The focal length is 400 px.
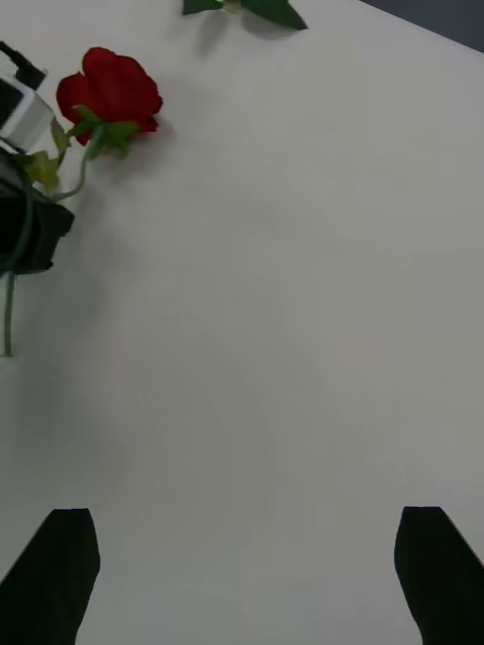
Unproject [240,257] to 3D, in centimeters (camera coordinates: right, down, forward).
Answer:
(0.3, -6.1, 36.5)

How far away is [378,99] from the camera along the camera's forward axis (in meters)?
0.368

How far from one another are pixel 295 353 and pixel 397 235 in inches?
5.35

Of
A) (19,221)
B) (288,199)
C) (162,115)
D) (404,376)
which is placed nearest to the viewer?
(19,221)

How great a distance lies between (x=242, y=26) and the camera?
1.336 feet

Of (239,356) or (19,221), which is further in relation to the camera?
(239,356)

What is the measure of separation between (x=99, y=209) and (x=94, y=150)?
2.23 inches

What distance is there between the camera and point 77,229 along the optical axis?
40.0 cm

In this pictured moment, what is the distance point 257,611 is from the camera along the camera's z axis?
0.313 metres

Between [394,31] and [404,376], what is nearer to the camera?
[404,376]

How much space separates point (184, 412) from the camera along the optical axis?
0.350m

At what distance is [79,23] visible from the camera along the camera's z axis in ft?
1.464

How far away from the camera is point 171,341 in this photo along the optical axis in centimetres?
36.3

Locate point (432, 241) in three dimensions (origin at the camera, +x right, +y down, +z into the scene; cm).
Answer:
(16.8, -7.1, 33.8)

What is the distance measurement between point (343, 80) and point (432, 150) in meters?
0.111

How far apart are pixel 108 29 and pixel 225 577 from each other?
566 mm

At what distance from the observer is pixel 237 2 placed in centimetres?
41.1

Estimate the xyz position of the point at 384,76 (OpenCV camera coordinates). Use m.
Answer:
(0.140, -0.235, 0.371)

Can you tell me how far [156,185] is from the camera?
39.3cm

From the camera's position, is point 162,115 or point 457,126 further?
point 162,115

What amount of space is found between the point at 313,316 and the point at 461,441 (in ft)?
0.500

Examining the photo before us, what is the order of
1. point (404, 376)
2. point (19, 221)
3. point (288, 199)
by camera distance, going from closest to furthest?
1. point (19, 221)
2. point (404, 376)
3. point (288, 199)

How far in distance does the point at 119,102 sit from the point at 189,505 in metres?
0.356
